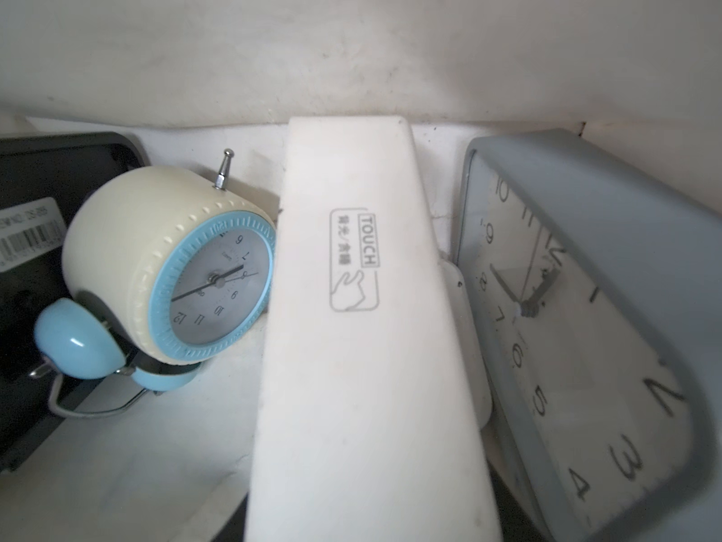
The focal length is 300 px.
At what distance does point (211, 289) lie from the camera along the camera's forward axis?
144mm

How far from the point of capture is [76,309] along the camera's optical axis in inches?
4.74

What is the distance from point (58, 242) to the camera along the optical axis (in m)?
0.13

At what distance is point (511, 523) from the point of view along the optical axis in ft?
0.19

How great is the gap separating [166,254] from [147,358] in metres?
0.06

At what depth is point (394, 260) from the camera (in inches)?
3.15

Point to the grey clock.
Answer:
(609, 328)

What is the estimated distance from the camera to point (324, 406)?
62mm

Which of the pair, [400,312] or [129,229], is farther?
[129,229]

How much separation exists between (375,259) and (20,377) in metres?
0.14

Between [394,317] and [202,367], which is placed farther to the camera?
[202,367]

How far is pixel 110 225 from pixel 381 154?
0.353ft

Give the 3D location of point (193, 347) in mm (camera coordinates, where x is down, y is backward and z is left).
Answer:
(32, -139, 74)

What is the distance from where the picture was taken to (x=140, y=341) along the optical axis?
0.396 feet

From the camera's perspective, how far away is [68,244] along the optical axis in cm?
12.6

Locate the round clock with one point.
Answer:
(163, 281)

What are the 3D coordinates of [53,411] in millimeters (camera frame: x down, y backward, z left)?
(50, -122, 117)

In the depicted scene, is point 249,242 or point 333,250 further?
point 249,242

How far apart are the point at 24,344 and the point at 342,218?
133mm

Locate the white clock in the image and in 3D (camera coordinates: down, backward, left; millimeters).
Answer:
(360, 328), at (12, -70, 0)
